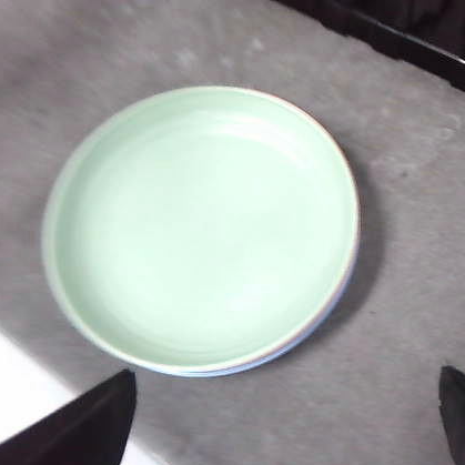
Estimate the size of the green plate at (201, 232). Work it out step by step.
Physical span ≈ 20.9 cm
Edge pixels: (43, 231), (357, 231)
Span in the image = 357 - 43 = 314 px
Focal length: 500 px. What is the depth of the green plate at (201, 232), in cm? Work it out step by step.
Depth = focal length * physical span / span in the image = 500 * 20.9 / 314 = 33.3 cm
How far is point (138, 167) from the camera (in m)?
0.37
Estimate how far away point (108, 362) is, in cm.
33.4
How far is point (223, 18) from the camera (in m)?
0.44
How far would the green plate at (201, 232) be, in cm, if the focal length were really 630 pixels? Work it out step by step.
Depth = focal length * physical span / span in the image = 630 * 20.9 / 314 = 41.9 cm
